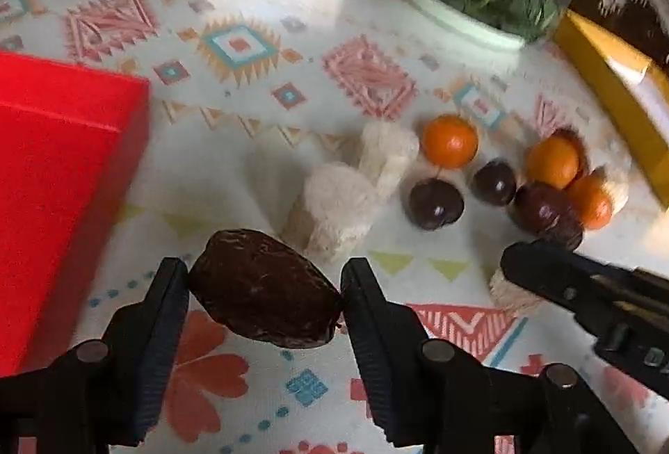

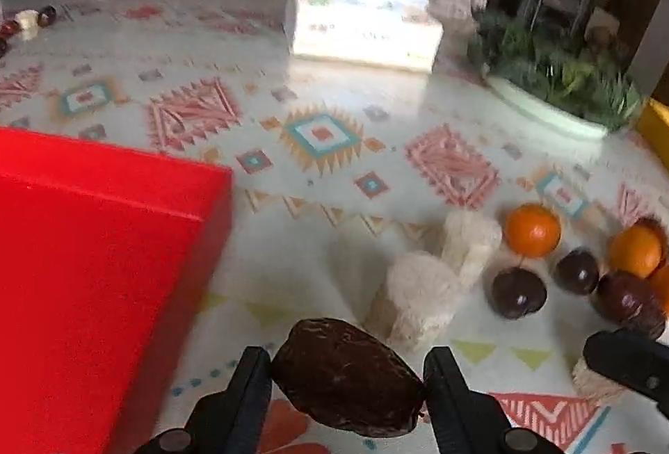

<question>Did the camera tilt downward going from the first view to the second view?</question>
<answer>no</answer>
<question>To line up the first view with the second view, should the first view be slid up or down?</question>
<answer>down</answer>
